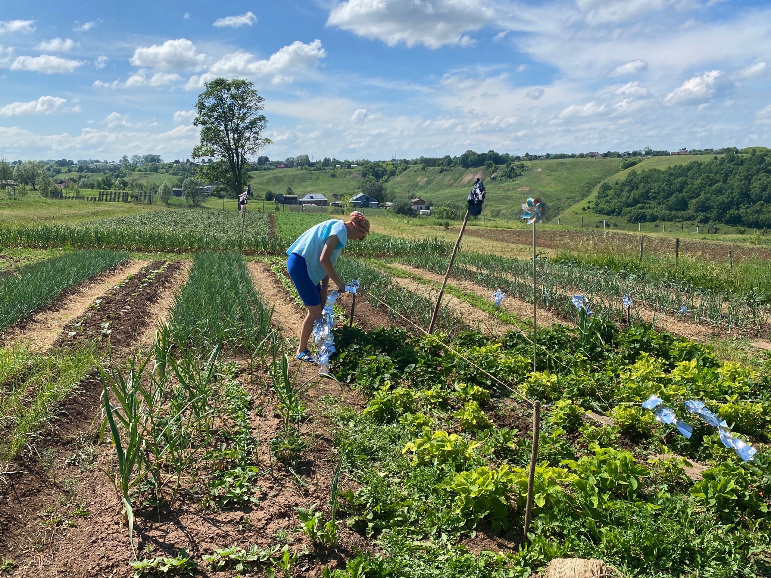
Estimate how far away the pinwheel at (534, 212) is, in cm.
452.7
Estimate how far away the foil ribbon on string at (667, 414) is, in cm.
277.7
